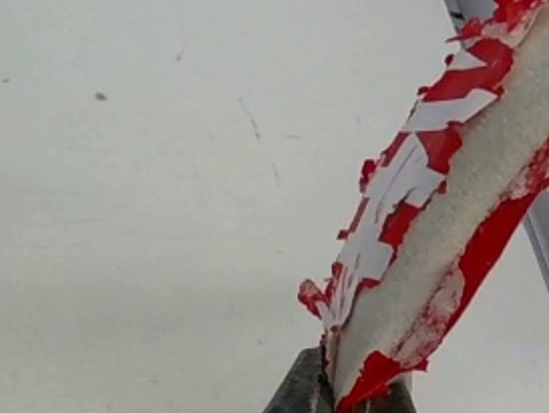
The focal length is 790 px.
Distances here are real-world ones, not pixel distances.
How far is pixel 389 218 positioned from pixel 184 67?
0.471 meters

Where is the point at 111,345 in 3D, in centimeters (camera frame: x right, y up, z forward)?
(-8.9, -7.7, 44.5)

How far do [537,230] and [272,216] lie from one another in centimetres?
32.7

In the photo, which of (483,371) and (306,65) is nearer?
(483,371)

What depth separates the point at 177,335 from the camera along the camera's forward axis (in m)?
0.470

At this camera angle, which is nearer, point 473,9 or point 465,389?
point 465,389

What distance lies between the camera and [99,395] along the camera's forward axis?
1.406 feet

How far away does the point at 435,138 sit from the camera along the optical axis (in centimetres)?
10.7

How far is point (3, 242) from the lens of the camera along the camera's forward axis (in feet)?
1.442

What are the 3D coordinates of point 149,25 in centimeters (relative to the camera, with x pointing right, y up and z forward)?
(-8.2, 12.1, 56.4)

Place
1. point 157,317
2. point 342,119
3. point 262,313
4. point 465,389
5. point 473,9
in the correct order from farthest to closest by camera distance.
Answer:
1. point 473,9
2. point 342,119
3. point 465,389
4. point 262,313
5. point 157,317

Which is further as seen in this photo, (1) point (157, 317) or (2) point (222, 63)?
(2) point (222, 63)

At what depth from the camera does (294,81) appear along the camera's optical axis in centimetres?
62.0

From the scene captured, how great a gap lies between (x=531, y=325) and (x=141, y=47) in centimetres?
38.4

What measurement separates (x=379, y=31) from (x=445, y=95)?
621 millimetres

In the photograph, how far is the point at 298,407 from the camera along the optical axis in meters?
0.111

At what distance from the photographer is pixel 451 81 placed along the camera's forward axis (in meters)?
0.110

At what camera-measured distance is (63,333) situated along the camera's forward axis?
43.4 cm

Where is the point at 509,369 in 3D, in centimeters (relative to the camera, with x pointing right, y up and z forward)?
(19.1, -13.2, 61.5)

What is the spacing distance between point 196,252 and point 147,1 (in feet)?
0.611

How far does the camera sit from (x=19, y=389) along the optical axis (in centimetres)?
40.9

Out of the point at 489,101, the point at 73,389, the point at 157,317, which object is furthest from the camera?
the point at 157,317

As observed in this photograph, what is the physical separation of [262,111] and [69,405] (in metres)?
0.261
